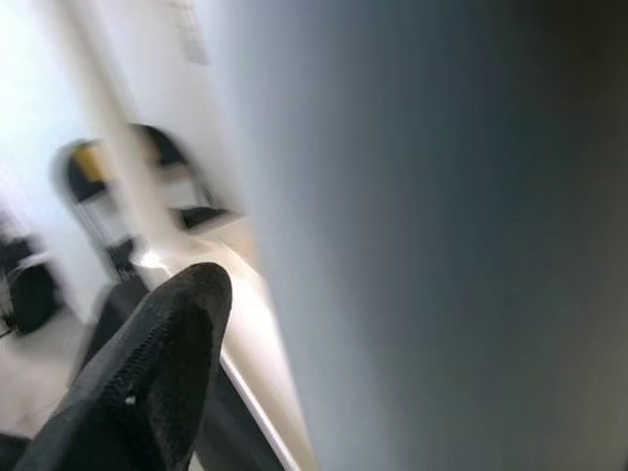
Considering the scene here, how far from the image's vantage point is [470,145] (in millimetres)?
70

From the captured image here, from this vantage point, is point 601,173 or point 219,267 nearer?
point 601,173

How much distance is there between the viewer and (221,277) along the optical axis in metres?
0.10

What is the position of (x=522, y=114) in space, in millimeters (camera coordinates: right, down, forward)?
(34, -19, 66)

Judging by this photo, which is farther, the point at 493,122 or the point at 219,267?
the point at 219,267

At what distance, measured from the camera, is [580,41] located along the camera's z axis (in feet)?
0.20

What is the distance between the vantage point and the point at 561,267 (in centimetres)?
7.3

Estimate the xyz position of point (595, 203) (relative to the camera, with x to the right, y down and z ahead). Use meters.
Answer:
(0.048, -0.005, 0.068)

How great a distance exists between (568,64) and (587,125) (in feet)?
0.03

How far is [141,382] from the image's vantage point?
0.202ft

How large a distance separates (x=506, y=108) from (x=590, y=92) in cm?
1.2

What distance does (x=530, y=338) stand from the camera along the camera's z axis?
79 millimetres

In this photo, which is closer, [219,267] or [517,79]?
[517,79]

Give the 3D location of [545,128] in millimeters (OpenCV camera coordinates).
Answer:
(38, -17, 66)

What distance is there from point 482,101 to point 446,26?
0.046 ft

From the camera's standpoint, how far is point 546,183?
0.224ft

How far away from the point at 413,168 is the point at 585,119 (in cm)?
2.9

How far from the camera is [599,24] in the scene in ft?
0.21

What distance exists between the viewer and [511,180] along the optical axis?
7.0 centimetres
